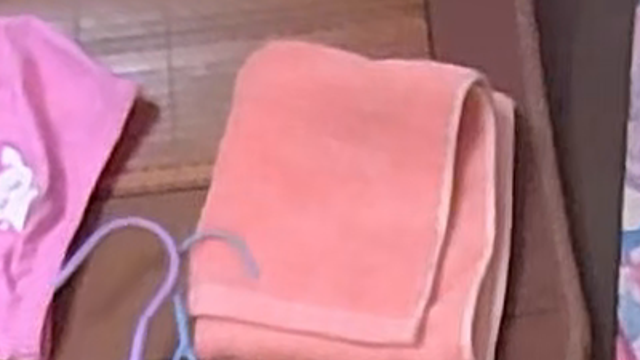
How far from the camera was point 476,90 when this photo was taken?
67.0cm

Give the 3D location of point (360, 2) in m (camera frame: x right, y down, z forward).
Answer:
(0.027, -0.115, 0.786)

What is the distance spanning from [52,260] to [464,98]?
0.840 feet

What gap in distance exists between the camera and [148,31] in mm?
795

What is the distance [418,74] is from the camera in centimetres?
67.6

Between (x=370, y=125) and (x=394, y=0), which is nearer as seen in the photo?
(x=370, y=125)

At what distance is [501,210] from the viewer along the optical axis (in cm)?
67.2

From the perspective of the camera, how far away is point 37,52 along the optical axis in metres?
0.769

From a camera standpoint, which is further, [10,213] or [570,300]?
[10,213]

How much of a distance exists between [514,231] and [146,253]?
0.720ft

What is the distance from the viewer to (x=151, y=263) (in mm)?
732

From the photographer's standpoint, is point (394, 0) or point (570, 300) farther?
point (394, 0)

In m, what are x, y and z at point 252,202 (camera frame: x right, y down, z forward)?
(-0.038, 0.013, 0.697)

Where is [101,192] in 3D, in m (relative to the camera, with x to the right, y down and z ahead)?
(-0.136, 0.008, 0.772)

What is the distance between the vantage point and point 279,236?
0.683m

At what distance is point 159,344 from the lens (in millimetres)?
741

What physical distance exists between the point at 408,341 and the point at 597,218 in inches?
6.33

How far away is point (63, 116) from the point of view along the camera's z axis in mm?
759

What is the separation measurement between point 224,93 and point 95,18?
102mm

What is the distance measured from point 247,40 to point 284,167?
12.6 cm

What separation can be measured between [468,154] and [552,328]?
107mm
